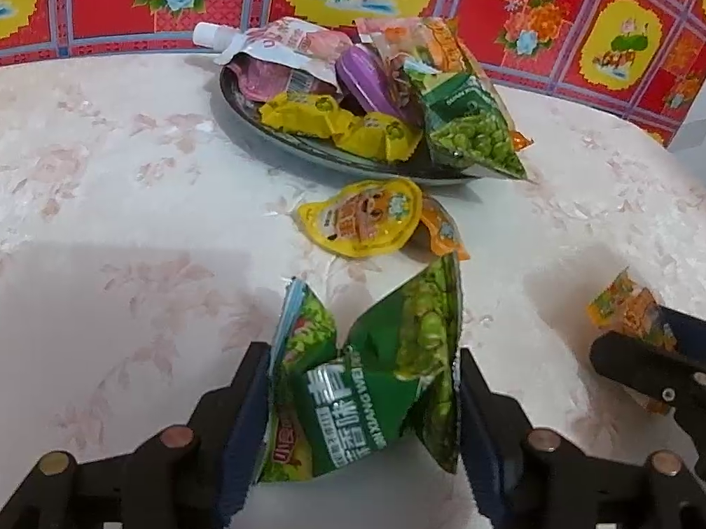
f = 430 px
I'd like to know the distance between the green pea packet @ (344, 404) and the dark plate @ (418, 167).
=> 126 millimeters
What gripper opening do I need for the small yellow packet @ (372, 217)?
=> 47 millimeters
i need the depth for the dark plate
=> 195 millimeters
